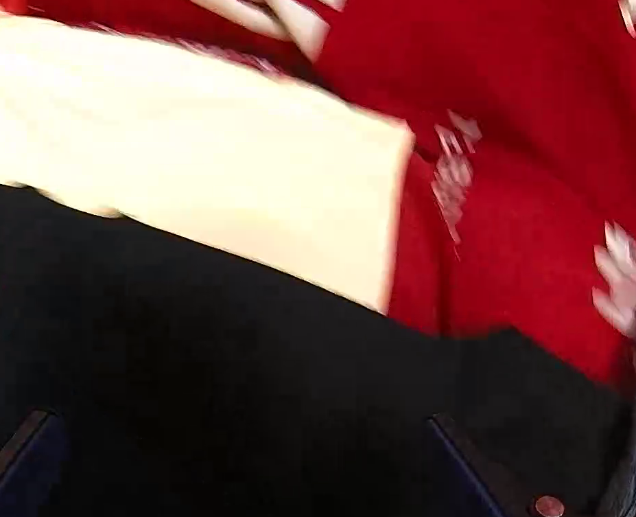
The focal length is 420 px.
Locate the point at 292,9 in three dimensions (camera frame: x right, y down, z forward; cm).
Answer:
(-1.4, -23.1, 34.9)

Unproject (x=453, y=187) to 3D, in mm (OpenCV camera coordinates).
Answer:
(141, -72, 419)

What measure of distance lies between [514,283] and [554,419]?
0.147m

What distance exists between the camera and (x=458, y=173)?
0.435 meters

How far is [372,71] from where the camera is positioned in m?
0.389

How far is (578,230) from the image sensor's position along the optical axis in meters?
0.393

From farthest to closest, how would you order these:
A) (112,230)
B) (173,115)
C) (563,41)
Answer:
(563,41) > (173,115) > (112,230)

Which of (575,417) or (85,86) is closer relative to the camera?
(575,417)

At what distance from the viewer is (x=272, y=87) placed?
338 mm

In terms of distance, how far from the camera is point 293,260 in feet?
0.772

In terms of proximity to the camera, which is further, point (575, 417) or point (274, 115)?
point (274, 115)

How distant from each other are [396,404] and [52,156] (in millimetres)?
234

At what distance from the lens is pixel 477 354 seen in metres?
0.220

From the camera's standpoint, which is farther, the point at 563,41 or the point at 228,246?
the point at 563,41

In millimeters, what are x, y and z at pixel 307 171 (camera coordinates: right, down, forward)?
(-6, -59, 287)

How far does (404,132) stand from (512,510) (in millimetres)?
341

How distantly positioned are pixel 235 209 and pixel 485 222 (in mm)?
246

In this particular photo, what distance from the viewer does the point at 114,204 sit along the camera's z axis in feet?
0.690

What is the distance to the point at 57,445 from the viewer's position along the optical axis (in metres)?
0.088

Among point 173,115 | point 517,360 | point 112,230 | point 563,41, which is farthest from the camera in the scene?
point 563,41

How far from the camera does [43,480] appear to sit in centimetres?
7.8

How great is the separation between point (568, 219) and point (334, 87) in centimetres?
27.7

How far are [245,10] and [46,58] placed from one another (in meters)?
0.187
